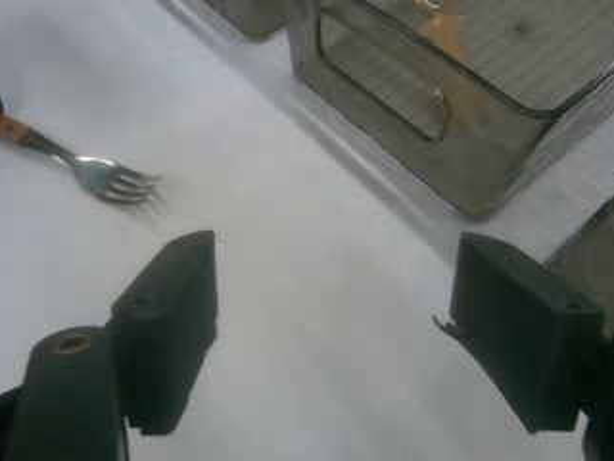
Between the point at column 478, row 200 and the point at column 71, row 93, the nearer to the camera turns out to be the point at column 478, row 200.
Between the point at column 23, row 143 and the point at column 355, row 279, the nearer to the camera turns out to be the point at column 355, row 279.
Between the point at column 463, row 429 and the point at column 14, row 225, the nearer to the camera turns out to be the point at column 463, row 429.
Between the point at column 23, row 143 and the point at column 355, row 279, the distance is 21.0 centimeters.
